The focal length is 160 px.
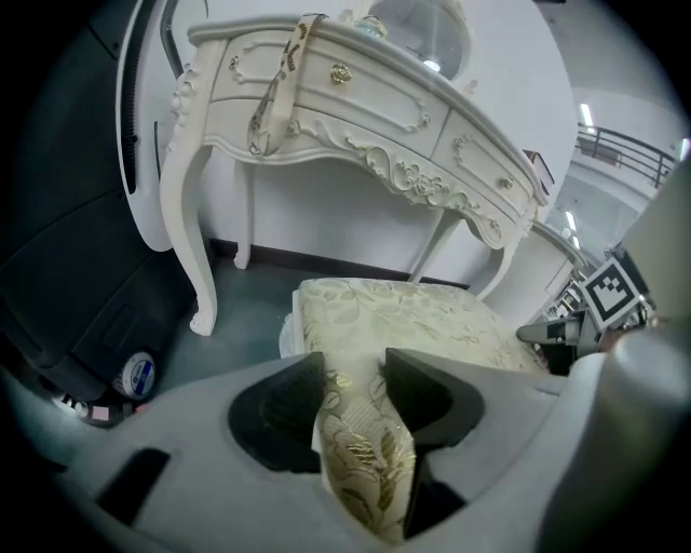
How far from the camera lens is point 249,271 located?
0.707 m

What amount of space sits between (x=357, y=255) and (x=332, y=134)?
2.198 ft

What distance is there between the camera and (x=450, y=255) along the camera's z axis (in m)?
0.947

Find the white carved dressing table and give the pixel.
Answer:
(356,103)

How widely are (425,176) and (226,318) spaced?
2.355ft

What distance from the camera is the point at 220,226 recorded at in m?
0.623

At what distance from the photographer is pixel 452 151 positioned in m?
0.242

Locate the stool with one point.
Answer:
(400,324)

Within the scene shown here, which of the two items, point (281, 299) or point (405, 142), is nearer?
point (405, 142)

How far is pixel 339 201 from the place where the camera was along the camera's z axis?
0.665 metres

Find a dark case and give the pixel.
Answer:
(75, 281)

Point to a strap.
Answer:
(275, 80)

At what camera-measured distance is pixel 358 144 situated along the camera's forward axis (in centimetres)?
21.7

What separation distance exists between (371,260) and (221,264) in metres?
0.774

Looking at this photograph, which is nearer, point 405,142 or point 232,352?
point 405,142

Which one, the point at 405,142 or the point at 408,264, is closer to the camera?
the point at 405,142

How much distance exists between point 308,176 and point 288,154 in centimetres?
44.0

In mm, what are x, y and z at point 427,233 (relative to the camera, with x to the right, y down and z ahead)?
(415, -231, 824)

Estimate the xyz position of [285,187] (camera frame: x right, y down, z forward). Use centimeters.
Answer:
(-26.4, -36.3, 59.2)

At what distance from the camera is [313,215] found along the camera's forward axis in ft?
2.260

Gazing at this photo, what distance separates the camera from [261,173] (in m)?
0.537
